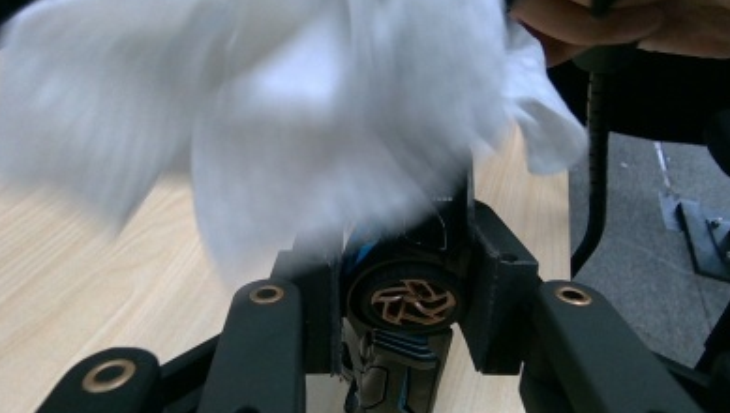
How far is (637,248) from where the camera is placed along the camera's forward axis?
115.0 centimetres

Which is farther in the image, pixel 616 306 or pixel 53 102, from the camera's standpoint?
pixel 616 306

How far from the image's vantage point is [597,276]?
1.071m

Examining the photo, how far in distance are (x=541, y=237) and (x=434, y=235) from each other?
20.5cm

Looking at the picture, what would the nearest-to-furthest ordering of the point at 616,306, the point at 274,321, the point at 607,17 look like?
the point at 274,321 < the point at 607,17 < the point at 616,306

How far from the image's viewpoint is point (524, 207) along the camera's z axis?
0.283m

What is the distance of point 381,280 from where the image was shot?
80mm

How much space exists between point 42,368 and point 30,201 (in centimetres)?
13.5

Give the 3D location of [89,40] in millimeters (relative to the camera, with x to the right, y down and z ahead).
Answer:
(-49, -29, 70)

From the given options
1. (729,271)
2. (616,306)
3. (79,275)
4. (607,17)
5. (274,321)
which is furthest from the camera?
(729,271)

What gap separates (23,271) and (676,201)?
1.600 m

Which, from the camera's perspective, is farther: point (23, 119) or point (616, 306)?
point (616, 306)

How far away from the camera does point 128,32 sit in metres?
0.071

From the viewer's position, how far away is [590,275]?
1.077 metres

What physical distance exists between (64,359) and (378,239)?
0.195m

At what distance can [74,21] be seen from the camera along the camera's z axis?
6.8 centimetres

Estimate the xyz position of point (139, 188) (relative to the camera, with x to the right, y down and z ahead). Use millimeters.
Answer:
(-47, -4, 83)

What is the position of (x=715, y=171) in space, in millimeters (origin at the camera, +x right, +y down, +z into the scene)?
(1218, -121, 1422)

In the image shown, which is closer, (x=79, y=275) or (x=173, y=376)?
(x=173, y=376)

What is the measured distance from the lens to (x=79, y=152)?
0.077 meters

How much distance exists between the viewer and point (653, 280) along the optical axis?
3.503 feet

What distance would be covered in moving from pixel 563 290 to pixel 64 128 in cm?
9.5
